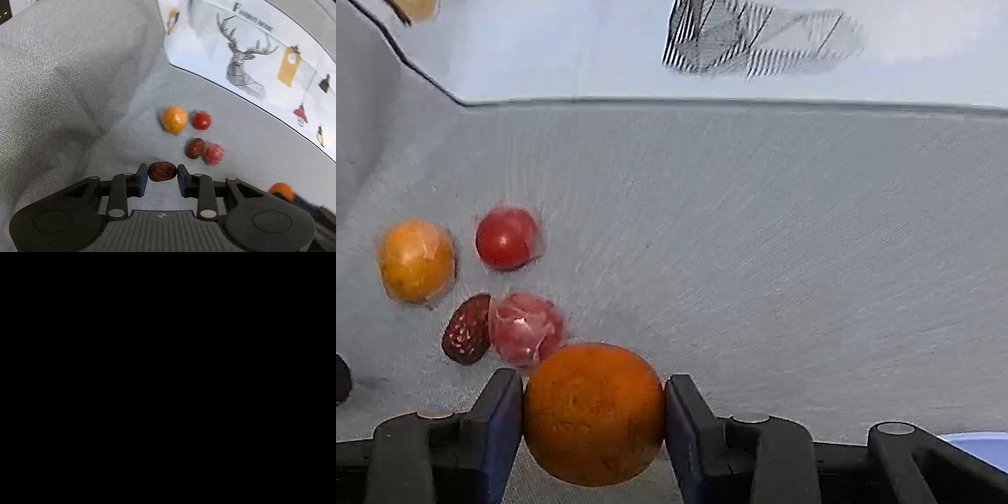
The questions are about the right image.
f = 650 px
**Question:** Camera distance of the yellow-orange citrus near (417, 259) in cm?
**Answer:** 30.2 cm

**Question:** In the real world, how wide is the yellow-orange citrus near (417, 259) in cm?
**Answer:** 3.9 cm

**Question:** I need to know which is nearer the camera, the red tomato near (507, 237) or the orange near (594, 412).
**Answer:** the orange

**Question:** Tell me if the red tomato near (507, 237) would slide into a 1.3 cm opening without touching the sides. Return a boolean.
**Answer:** false

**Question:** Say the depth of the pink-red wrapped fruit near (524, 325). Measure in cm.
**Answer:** 26.3 cm

